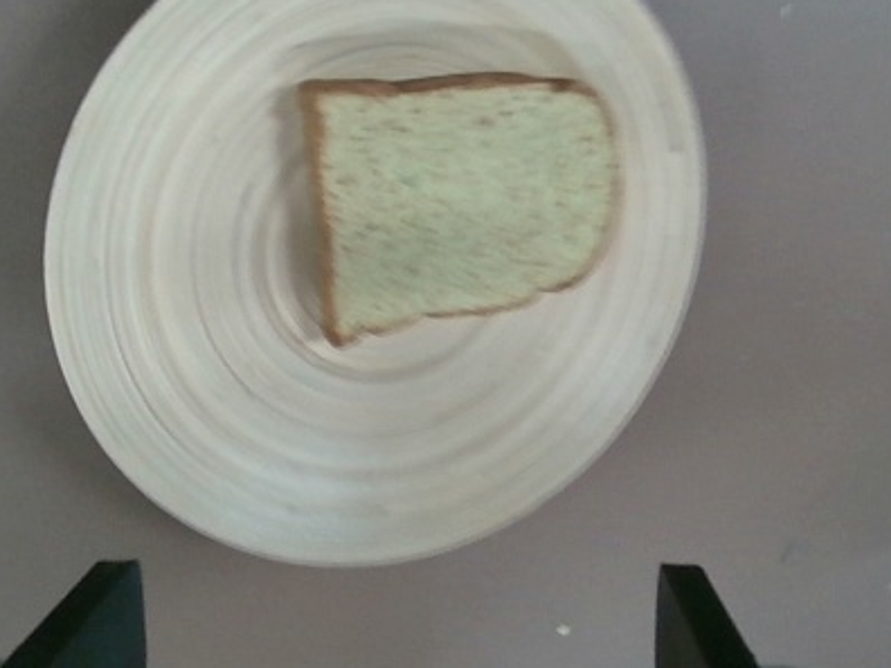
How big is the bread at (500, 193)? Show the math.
Actual size: about 14.2 cm
Edge pixels: (319, 214), (616, 181)
Size in pixels = sqrt((616 - 319)^2 + (214 - 181)^2) = 299 px
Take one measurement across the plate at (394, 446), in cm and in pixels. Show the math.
Actual size: about 30.2 cm
Edge pixels: (48, 228), (700, 228)
Size in pixels = 700 - 48 = 652 px
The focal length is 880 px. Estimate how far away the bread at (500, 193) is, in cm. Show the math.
Depth = focal length * actual size / size in pixels = 880 * 14.2 / 299 = 41.8 cm
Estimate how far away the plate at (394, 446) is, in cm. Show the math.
Depth = focal length * actual size / size in pixels = 880 * 30.2 / 652 = 40.8 cm
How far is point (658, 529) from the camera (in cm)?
56.2
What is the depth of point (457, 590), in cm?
51.1
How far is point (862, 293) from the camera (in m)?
0.572
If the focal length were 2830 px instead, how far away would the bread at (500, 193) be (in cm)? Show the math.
Depth = focal length * actual size / size in pixels = 2830 * 14.2 / 299 = 134.4 cm
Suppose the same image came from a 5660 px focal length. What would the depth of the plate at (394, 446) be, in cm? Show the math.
Depth = focal length * actual size / size in pixels = 5660 * 30.2 / 652 = 262.2 cm
